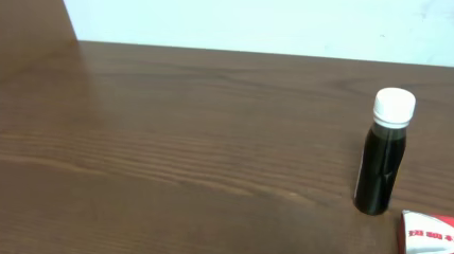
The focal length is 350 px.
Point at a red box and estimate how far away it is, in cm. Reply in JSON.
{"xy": [437, 236], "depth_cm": 25.7}
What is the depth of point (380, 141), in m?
0.269
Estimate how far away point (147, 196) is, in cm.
33.8
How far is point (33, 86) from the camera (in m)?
0.527
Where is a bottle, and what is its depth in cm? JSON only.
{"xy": [395, 100], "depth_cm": 25.3}
